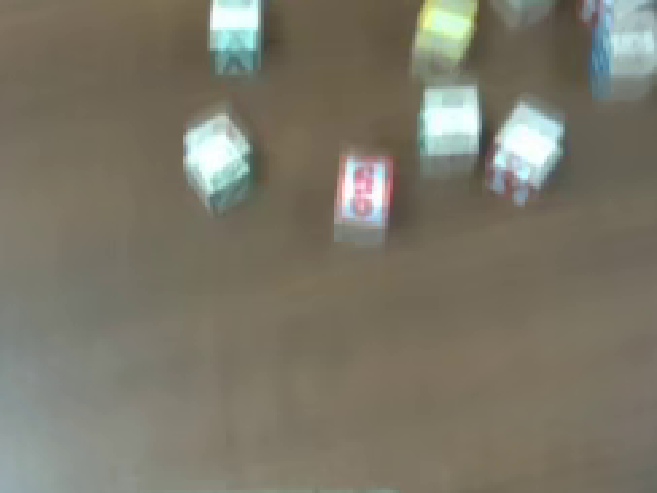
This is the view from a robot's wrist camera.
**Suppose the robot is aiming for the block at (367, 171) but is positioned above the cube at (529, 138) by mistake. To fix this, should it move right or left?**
left

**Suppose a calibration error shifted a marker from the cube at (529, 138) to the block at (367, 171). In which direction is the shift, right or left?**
left

